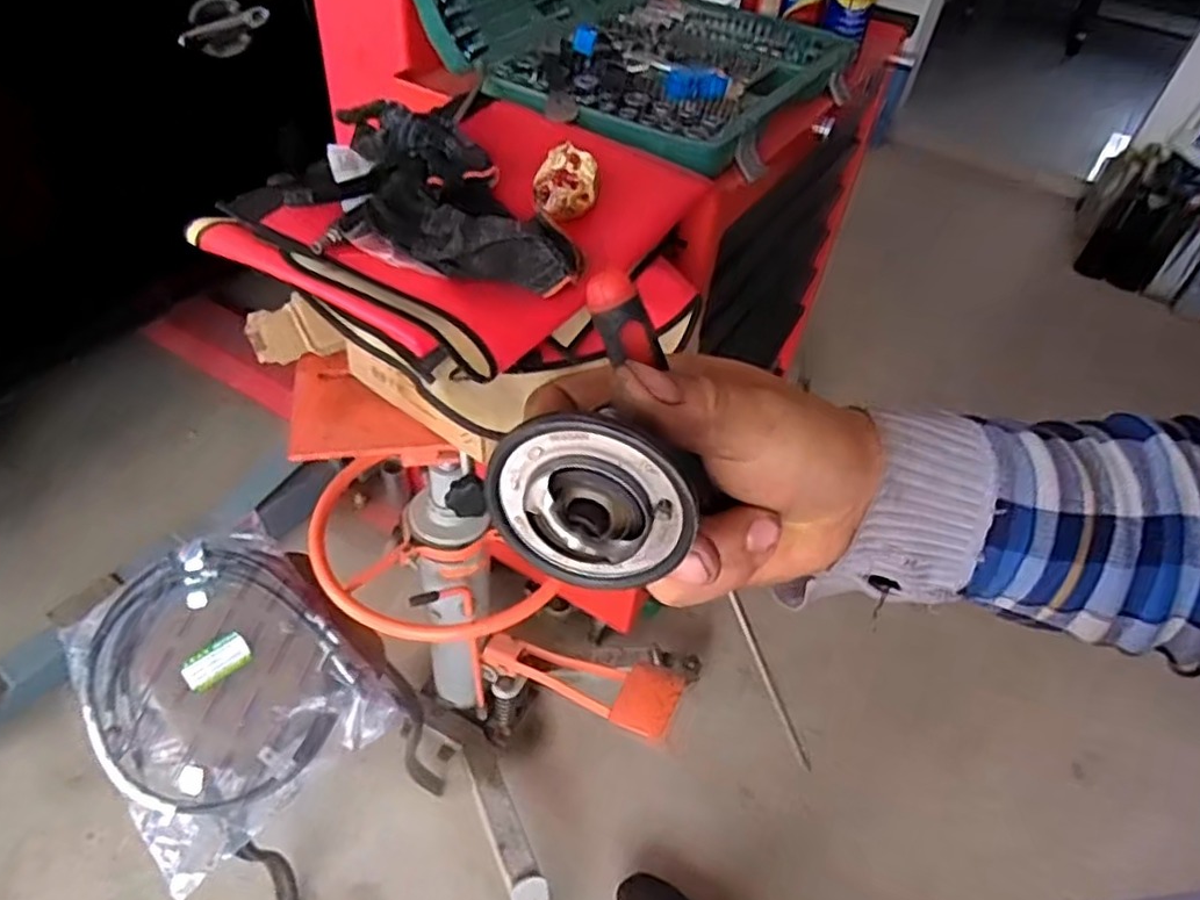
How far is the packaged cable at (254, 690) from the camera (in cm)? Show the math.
Edges: (110, 784), (327, 606)
Real size ≈ 36.5 cm
Size in pixels = √((327 − 110)² + (784 − 606)²) = 281 px
Focal length ≈ 760 px
Distance = focal length × real size / size in pixels = 760 × 36.5 / 281 = 98.7 cm
